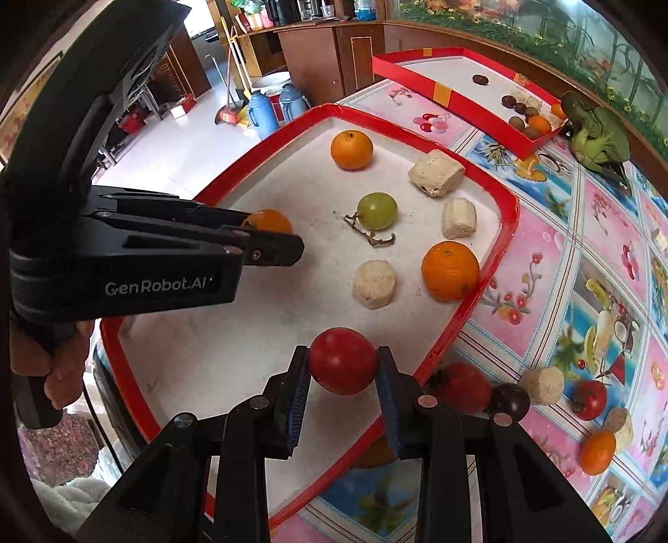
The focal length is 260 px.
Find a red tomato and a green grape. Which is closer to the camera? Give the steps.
Red tomato: at (342, 359), depth ≈ 10.0 cm
Green grape: at (376, 210), depth ≈ 16.2 cm
Depths: 10.0 < 16.2
Closer: red tomato
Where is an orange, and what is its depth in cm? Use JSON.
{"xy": [451, 270], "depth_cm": 13.6}
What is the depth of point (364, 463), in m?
0.127
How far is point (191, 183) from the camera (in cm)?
143.5
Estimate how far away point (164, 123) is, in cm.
210.1
